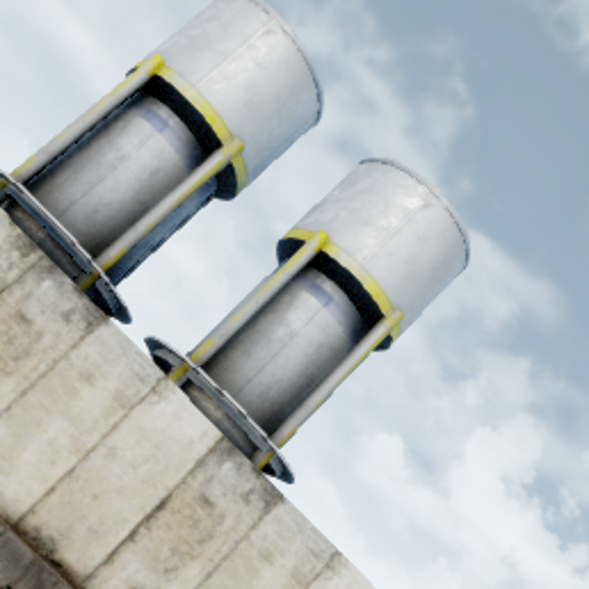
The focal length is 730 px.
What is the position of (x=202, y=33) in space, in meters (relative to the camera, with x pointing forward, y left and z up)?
(18.35, 2.29, 6.32)

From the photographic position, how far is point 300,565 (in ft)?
34.6

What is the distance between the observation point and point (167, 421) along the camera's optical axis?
34.2ft

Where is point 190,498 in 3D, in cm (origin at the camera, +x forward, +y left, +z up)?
(1030, 151, -296)

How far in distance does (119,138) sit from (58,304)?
817 centimetres

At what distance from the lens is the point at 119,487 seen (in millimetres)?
10071

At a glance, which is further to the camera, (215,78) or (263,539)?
(215,78)

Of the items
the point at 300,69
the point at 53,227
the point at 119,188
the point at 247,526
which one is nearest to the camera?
the point at 247,526

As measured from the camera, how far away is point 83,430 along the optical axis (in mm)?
10084

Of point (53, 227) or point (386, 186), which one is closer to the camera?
point (53, 227)

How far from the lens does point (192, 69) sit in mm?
17788

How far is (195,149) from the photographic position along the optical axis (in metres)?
18.0

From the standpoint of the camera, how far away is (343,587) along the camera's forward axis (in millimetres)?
10647

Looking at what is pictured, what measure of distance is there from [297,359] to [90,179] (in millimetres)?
6433

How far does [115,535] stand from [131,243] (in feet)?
27.4

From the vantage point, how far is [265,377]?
17.2 meters

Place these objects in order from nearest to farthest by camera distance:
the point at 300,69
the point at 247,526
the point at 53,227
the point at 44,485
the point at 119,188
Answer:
the point at 44,485 → the point at 247,526 → the point at 53,227 → the point at 119,188 → the point at 300,69

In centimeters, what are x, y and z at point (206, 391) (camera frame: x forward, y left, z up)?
(1631, 201, -221)

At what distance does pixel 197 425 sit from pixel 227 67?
10425 millimetres

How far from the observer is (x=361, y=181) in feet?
63.3

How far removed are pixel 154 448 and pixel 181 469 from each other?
1.63ft

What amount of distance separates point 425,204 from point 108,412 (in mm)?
11064

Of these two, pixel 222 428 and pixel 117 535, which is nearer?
pixel 117 535
